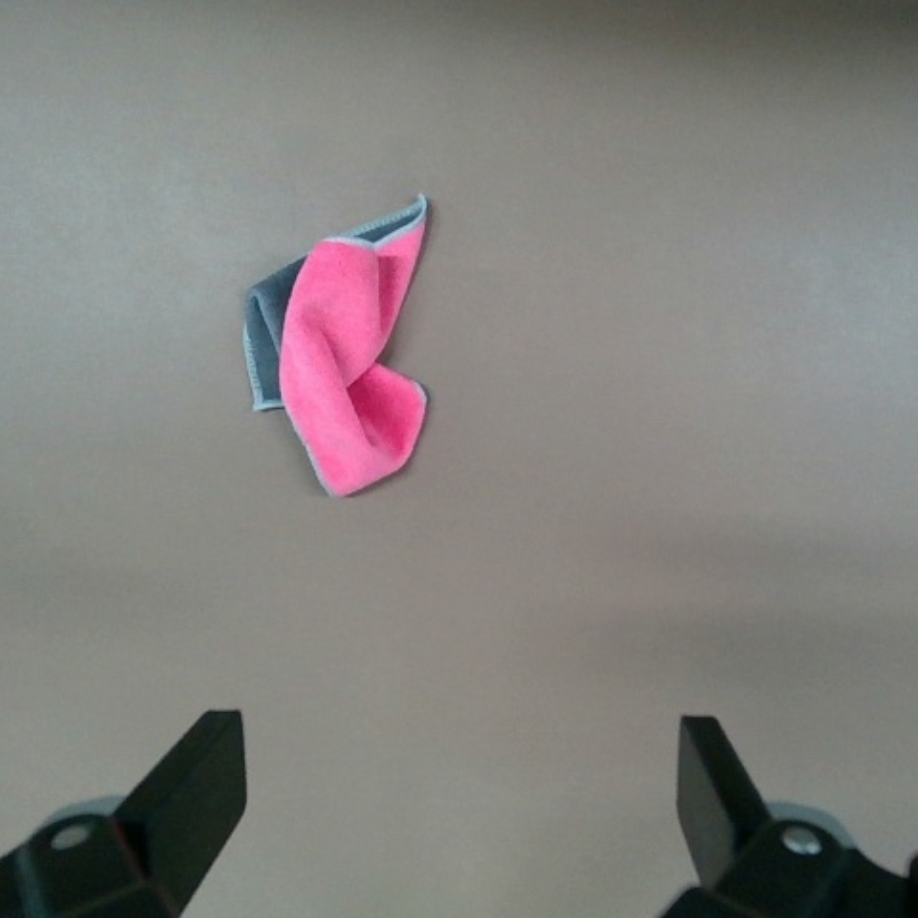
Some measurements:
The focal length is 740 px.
<question>How far forward along the tool axis does the towel near 324,314 sit relative to the gripper's fingertips? Answer in a sentence.</question>
<answer>The approach depth from the fingertips to the towel near 324,314 is about 14.6 inches.</answer>
<question>Is moving up or moving down in the wrist cam view what aims the gripper at the towel near 324,314? Answer in a sentence.</question>
<answer>Per the wrist feed, pointing the jaws at the towel near 324,314 needs a move up.</answer>
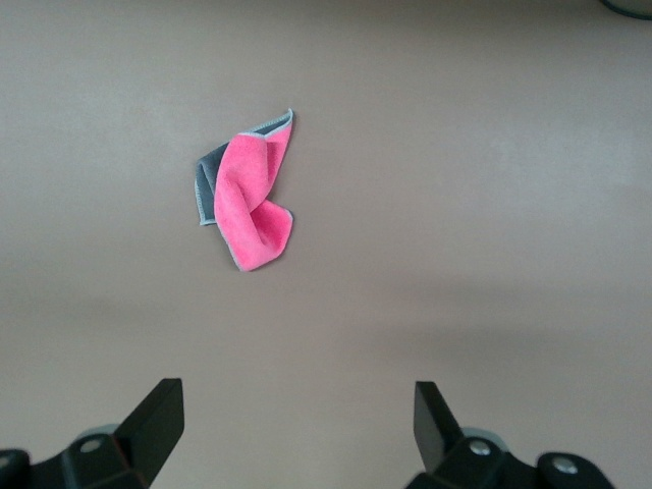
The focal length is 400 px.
<question>How far forward along the tool axis does the towel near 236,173 sit relative to the gripper's fingertips? Answer in a sentence.</question>
<answer>The approach depth from the fingertips to the towel is about 14.3 inches.</answer>
<question>Is moving up or moving down in the wrist cam view what aims the gripper at the towel? Answer in a sentence.</question>
<answer>Per the wrist feed, pointing the jaws at the towel needs a move up.</answer>
